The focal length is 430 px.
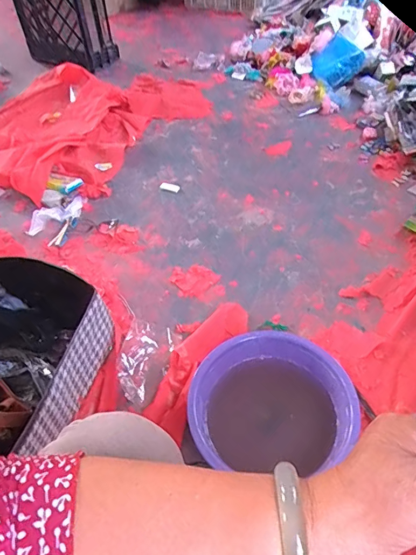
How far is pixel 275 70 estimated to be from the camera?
1.746m

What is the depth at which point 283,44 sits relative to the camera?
5.974 ft

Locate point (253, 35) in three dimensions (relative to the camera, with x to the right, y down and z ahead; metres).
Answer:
(0.215, -1.139, 2.008)

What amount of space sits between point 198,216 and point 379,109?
2.803 ft

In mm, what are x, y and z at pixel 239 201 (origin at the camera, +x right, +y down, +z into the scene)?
(95, -230, 1285)

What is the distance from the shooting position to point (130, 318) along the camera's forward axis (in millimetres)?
1000

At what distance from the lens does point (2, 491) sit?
25.5 centimetres

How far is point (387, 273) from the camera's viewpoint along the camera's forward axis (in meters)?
1.073

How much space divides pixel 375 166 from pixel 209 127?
60.7 cm

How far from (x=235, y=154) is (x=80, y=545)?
1341mm

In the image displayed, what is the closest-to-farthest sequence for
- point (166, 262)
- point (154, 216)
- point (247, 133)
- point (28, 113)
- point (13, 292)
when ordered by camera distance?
1. point (13, 292)
2. point (166, 262)
3. point (154, 216)
4. point (247, 133)
5. point (28, 113)

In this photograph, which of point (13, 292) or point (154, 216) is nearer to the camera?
point (13, 292)

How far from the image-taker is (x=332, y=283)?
1.051 metres

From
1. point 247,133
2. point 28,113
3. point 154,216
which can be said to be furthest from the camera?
point 28,113

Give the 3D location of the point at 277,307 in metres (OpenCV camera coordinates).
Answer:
(0.168, 0.073, 1.028)

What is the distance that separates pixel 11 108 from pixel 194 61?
806 millimetres

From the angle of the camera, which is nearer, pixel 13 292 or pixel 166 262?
pixel 13 292

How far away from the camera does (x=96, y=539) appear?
0.245 meters

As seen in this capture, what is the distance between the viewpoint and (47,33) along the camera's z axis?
1.855m

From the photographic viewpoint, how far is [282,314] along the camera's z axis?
101.4 centimetres

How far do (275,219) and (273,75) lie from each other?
83.8cm

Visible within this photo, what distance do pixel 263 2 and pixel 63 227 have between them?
1776 mm

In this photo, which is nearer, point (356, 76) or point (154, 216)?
point (154, 216)
